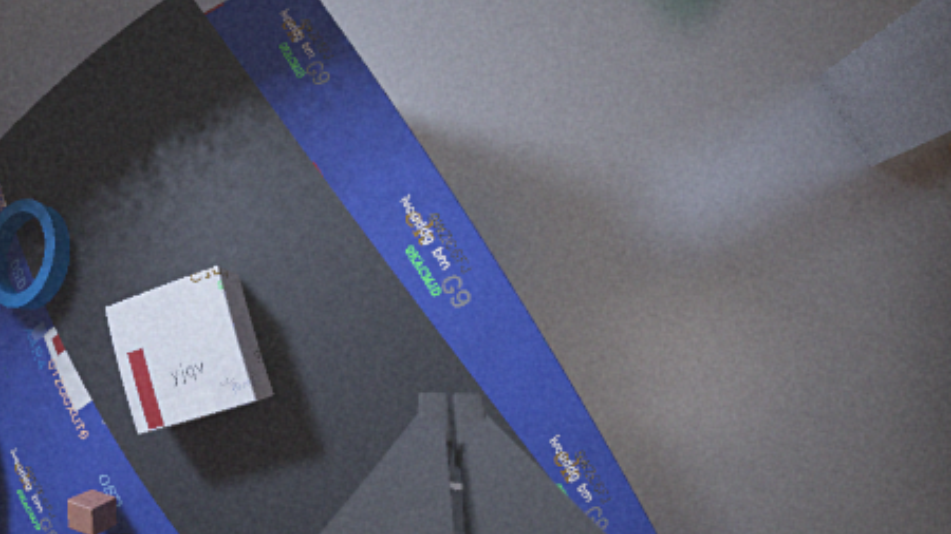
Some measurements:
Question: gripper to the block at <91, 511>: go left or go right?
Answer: left

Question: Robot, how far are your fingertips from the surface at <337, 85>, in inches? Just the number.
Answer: 13.5

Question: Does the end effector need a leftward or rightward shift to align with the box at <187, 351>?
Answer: left

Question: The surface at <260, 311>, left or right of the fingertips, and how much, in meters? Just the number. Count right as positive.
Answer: -0.131

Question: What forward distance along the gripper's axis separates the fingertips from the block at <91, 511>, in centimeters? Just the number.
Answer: 10.4

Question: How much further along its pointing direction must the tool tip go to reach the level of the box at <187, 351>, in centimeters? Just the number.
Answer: 16.8

